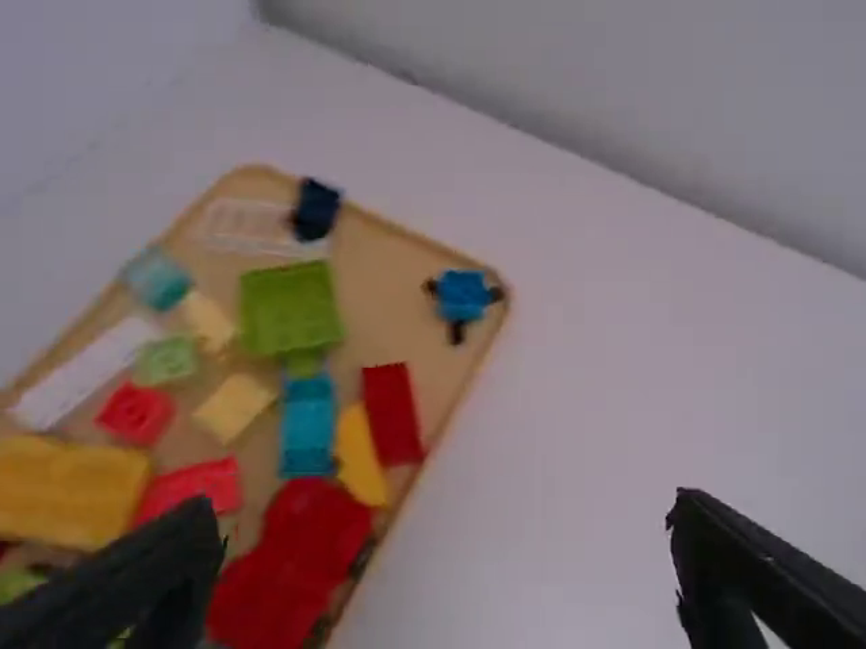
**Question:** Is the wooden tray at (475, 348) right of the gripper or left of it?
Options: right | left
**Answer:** right

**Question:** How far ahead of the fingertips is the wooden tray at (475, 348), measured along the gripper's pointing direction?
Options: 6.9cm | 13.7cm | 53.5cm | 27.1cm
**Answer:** 27.1cm

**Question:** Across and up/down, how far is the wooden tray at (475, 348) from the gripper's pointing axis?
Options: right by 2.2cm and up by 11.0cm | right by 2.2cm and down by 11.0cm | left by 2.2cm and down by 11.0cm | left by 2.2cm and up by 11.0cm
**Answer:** right by 2.2cm and down by 11.0cm

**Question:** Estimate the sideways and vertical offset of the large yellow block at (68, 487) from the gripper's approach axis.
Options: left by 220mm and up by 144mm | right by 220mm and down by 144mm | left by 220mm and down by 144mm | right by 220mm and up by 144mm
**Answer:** left by 220mm and down by 144mm

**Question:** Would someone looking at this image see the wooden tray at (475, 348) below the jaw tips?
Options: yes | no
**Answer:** no

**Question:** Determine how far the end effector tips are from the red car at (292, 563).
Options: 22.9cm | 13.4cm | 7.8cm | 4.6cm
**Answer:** 22.9cm

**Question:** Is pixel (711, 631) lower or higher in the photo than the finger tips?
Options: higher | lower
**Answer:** lower

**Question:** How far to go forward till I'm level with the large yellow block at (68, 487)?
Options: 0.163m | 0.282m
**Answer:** 0.163m

